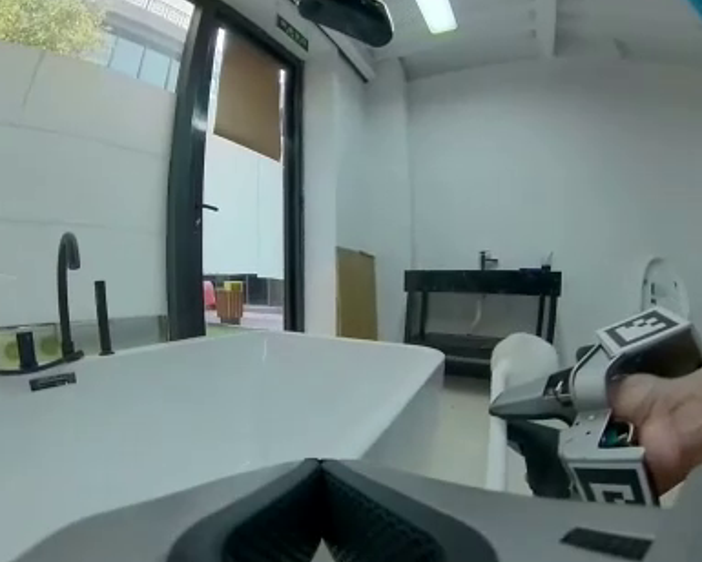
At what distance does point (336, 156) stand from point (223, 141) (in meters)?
0.790

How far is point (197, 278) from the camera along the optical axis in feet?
4.253

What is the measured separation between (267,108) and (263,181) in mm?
567

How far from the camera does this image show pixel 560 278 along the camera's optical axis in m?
1.490

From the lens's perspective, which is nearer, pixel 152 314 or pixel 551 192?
pixel 152 314

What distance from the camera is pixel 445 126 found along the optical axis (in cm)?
230.6

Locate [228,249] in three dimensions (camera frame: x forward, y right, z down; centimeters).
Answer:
(150.5, -70.2, -20.0)

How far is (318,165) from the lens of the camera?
1.977 metres

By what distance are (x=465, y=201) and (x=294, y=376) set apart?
2.034 meters

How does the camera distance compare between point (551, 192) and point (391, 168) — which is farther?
point (391, 168)

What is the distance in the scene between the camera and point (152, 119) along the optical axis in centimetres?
110.0

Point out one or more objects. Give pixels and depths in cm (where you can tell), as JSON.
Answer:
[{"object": "black table", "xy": [480, 283], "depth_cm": 171.8}, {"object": "bathtub", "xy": [128, 427]}]

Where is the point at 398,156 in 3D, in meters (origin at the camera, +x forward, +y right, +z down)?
(2.331, 0.419, -1.080)

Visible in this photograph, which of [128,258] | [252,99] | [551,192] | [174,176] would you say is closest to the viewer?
[128,258]

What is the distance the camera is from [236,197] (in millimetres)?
1552

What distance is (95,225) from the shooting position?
0.889m

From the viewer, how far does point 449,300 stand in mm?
2294

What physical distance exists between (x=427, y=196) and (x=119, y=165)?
2.212 meters
